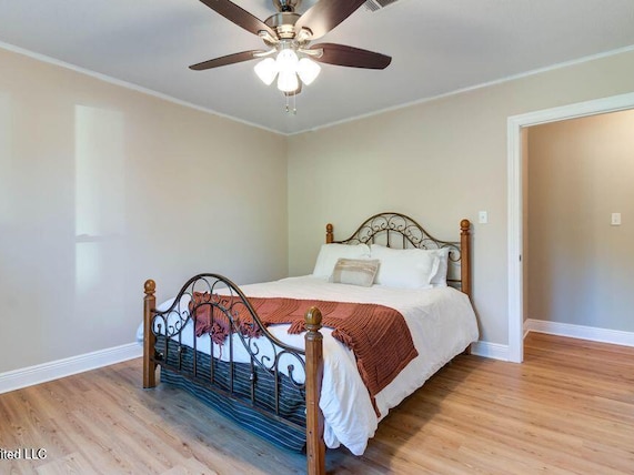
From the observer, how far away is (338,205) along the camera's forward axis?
13.9 ft

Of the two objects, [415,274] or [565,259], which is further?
[565,259]

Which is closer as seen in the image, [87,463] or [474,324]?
[87,463]

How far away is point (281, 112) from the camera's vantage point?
3.89 meters

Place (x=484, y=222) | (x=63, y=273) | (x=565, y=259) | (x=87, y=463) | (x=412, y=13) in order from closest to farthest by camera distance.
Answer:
(x=87, y=463) → (x=412, y=13) → (x=63, y=273) → (x=484, y=222) → (x=565, y=259)

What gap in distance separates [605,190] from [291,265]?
3406 millimetres

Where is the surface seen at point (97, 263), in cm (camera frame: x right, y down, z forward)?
(-179, 21, 295)

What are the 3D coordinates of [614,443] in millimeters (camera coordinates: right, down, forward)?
(1521, 1054, 1933)

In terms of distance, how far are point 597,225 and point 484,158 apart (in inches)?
59.0

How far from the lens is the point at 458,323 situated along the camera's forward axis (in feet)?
9.50

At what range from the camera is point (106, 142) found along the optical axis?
3.01 metres

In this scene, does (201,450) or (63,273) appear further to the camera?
(63,273)

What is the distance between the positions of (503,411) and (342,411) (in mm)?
1281

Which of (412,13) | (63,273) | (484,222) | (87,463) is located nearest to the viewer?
(87,463)

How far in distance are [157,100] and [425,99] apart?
251 centimetres

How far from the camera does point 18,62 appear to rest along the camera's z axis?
2.54 metres

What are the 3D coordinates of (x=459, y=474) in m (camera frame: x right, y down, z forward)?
(0.64, 1.07, 1.69)

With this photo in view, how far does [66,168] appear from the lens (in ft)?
9.08

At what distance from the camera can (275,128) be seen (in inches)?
176

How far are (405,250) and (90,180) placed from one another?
8.92ft

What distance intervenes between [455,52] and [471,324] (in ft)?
6.92

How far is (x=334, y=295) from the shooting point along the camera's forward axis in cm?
276

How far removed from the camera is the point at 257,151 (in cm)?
433
